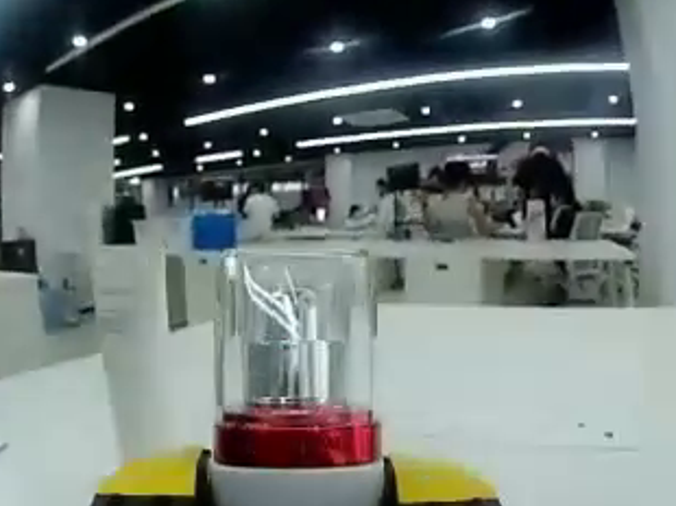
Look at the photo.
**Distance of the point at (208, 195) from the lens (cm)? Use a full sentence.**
The point at (208, 195) is at a depth of 463.5 cm.

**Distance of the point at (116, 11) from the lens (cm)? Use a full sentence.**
The point at (116, 11) is at a depth of 304.0 cm.

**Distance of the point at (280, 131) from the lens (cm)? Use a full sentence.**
The point at (280, 131) is at a depth of 447.3 cm.

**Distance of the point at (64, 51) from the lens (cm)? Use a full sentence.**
The point at (64, 51) is at a depth of 348.6 cm.

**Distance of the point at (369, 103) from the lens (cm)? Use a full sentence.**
The point at (369, 103) is at a depth of 451.9 cm.

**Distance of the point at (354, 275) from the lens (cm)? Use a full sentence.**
The point at (354, 275) is at a depth of 10.4 cm.

